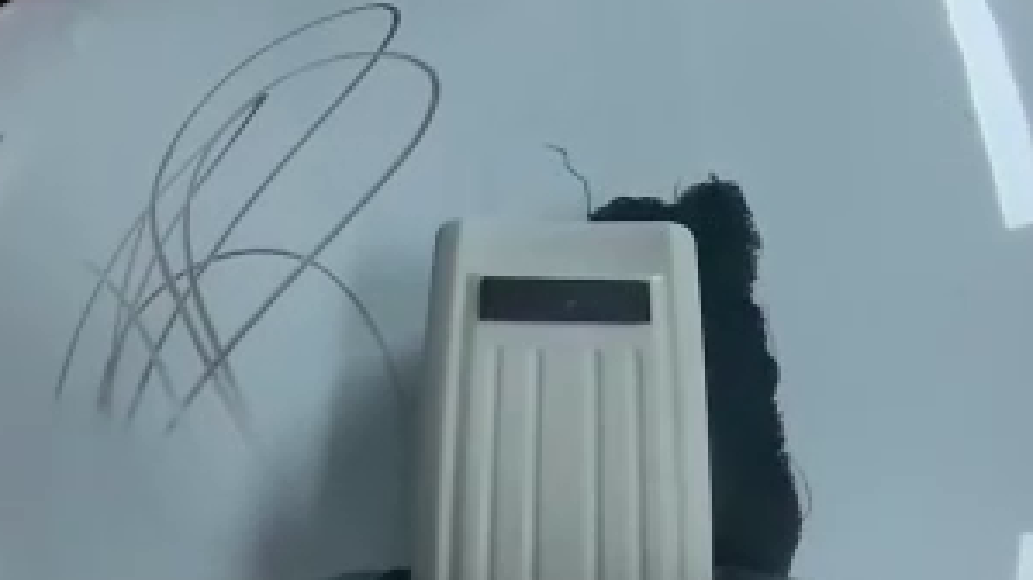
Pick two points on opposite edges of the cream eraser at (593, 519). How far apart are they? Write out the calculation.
Physical span ≈ 5.2 cm
Edges: (416, 517), (710, 521)
Apparent span = √((710 − 416)² + (521 − 517)²) = 294 px
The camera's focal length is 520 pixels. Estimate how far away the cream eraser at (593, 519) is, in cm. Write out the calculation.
Depth = focal length × physical span ÷ apparent span = 520 × 5.2 ÷ 294 = 9.2 cm
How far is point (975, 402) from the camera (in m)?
0.12
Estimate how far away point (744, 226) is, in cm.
14.1
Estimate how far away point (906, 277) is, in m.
0.13
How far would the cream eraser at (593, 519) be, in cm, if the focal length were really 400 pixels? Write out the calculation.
Depth = focal length × physical span ÷ apparent span = 400 × 5.2 ÷ 294 = 7.1 cm
